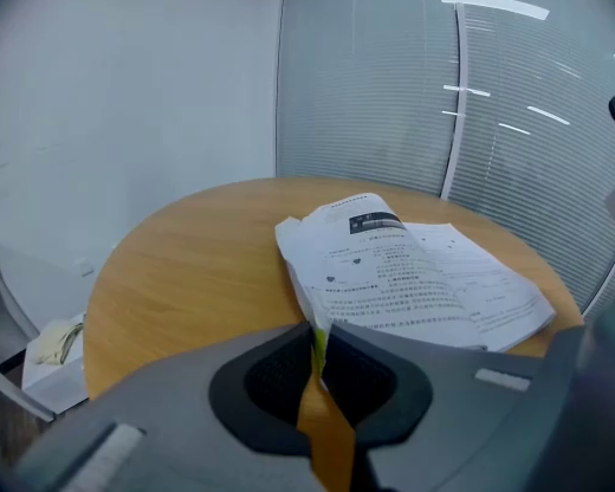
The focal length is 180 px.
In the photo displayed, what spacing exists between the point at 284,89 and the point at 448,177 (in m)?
1.140

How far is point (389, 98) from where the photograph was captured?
0.649 m

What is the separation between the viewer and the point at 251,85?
960 millimetres

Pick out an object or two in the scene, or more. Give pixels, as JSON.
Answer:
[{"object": "book", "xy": [422, 273]}]

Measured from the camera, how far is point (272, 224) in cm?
30.6

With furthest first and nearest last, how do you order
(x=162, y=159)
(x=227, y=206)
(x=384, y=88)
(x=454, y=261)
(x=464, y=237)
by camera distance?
(x=162, y=159), (x=384, y=88), (x=227, y=206), (x=464, y=237), (x=454, y=261)

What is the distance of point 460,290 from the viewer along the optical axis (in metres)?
0.157

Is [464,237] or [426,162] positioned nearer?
[464,237]

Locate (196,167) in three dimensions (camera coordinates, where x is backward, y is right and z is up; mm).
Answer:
(-996, -724, 502)

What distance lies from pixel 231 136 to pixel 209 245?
1.168 m

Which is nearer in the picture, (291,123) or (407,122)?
(407,122)

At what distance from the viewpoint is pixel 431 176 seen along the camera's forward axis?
0.693 m

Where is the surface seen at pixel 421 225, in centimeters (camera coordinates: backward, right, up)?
(-31.3, 22.6, 3.9)

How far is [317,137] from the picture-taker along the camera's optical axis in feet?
3.170

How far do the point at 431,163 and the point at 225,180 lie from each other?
1.249 meters

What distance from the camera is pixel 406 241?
0.624 ft

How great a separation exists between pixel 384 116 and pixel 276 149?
2.582 feet

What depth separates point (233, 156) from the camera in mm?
1116
